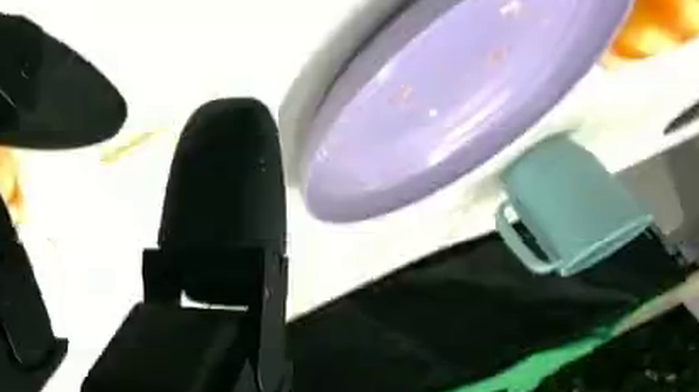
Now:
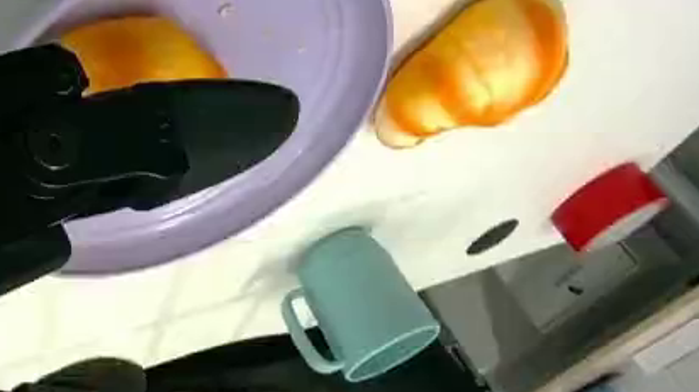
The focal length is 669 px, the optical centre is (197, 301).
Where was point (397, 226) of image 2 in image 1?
[598, 125]
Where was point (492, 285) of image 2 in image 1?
hidden
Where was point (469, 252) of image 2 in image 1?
[666, 131]
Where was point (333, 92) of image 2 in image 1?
[561, 48]
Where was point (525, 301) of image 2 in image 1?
out of view
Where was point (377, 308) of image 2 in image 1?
[589, 208]
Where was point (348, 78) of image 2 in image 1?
[576, 29]
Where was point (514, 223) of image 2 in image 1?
out of view
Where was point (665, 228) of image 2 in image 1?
out of view
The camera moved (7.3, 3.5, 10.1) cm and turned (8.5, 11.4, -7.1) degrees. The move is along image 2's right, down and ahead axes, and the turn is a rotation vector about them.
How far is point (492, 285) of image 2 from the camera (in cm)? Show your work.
Same point in image 1: hidden, so can't triangulate
Estimated depth ≈ 210.1 cm
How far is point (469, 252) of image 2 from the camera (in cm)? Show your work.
Same point in image 1: (666, 131)
Lens distortion: too large to triangulate
Estimated depth ≈ 67.0 cm
